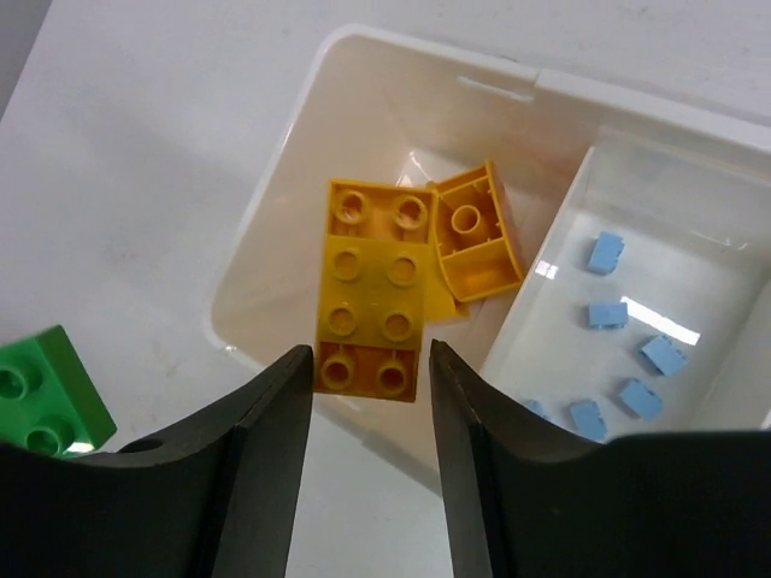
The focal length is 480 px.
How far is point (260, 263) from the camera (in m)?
0.210
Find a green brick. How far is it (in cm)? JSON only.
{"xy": [52, 408], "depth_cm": 11.3}
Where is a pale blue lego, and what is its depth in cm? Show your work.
Location: (659, 349)
Endpoints: (649, 340), (679, 370)
Size in the image = √((679 - 649)² + (370 - 340)²) = 42 px
Physical size ≈ 1.7 cm
Distance = focal length × physical size / size in the image = 480 × 1.7 / 42 = 19.4 cm
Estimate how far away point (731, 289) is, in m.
0.208
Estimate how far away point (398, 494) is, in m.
0.256
